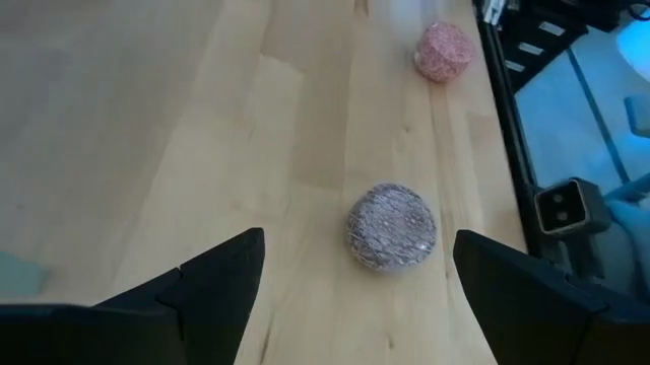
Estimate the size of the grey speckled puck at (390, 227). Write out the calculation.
True span ≈ 6.6 cm
Edges: (347, 227), (436, 227)
Apparent span = 436 − 347 = 89 px
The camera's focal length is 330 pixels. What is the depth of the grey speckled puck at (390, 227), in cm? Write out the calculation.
Distance = focal length × true span ÷ apparent span = 330 × 6.6 ÷ 89 = 24.5 cm
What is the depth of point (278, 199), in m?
0.261
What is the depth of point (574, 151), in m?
1.818
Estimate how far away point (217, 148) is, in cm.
26.6
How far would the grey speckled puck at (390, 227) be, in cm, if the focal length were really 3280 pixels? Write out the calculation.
Distance = focal length × true span ÷ apparent span = 3280 × 6.6 ÷ 89 = 243.2 cm
